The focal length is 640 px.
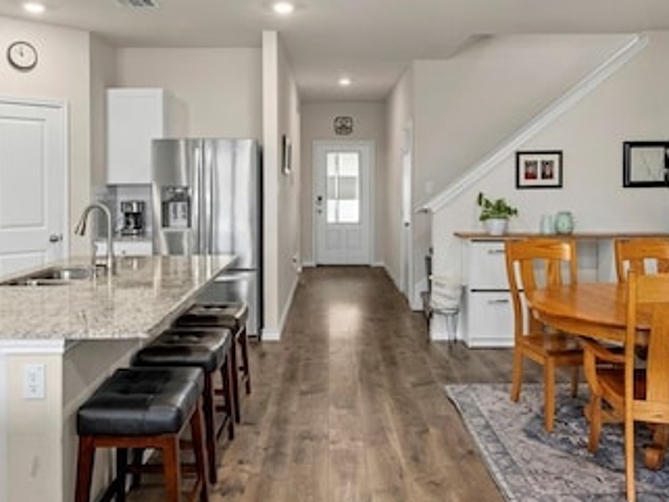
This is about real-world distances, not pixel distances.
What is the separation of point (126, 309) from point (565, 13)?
4.11 meters

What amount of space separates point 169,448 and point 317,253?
851cm

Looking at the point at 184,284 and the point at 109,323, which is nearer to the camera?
the point at 109,323

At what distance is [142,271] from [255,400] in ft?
3.92

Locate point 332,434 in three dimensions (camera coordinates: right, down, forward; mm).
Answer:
(-13, 977, 3542)

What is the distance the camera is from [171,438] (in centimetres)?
221

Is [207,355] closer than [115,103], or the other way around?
[207,355]

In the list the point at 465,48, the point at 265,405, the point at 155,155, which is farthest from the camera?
the point at 465,48

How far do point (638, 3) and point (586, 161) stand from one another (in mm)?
1521

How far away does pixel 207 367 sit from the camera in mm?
2837

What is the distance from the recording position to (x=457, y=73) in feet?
22.3

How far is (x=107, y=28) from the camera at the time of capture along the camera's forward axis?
5267 millimetres

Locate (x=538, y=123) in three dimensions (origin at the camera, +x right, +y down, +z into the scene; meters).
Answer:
(1.81, -1.14, 5.67)

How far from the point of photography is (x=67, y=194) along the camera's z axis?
17.4ft

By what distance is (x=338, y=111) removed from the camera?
10.5 m

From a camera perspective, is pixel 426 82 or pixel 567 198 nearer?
pixel 567 198

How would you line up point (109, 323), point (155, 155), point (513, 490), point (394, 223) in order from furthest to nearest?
point (394, 223) → point (155, 155) → point (513, 490) → point (109, 323)

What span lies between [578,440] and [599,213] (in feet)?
9.57

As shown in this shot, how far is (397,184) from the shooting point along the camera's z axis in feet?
28.1

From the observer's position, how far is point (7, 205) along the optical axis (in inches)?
195

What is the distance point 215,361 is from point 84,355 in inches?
28.5

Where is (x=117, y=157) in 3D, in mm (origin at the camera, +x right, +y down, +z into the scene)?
(-1947, -851, 5724)

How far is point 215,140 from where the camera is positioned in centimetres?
547
